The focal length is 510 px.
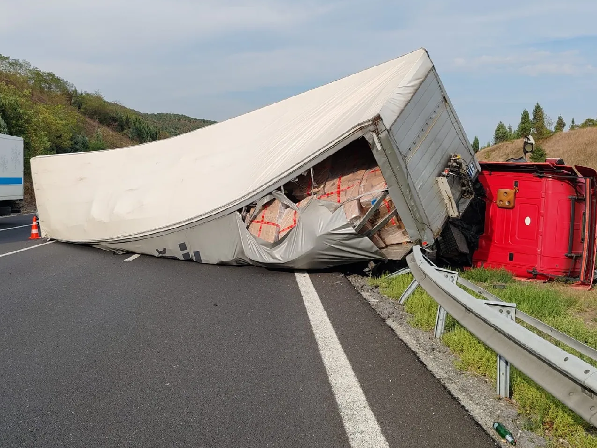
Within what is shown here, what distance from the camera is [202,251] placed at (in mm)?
8577

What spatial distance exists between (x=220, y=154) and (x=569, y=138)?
49.8 m

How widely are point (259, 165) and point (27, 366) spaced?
5098 mm

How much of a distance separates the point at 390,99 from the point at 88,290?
15.8 ft

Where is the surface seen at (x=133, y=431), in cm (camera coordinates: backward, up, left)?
(-299, -120, 96)

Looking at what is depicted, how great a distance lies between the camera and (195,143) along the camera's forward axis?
10506 mm

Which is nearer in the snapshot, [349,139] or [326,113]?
[349,139]

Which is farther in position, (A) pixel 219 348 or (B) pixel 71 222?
(B) pixel 71 222

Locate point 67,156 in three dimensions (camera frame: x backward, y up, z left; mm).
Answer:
(-11296, 1478, 5059)

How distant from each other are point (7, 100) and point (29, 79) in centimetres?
3900

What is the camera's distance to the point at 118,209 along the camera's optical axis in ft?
31.7

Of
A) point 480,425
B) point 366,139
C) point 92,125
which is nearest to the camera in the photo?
point 480,425

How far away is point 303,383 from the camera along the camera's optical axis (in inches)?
144

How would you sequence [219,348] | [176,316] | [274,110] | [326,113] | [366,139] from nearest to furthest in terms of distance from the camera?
[219,348] < [176,316] < [366,139] < [326,113] < [274,110]

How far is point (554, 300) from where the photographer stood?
233 inches

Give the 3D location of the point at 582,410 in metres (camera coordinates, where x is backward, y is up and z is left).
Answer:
(-2.30, -0.83, -1.27)

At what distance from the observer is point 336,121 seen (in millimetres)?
8155

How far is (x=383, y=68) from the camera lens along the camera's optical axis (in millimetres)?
8968

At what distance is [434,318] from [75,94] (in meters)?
79.4

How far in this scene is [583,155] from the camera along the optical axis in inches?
1691

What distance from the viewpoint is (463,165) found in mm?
8051

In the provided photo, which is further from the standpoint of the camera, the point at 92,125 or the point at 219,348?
the point at 92,125

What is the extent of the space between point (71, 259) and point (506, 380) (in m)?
8.27
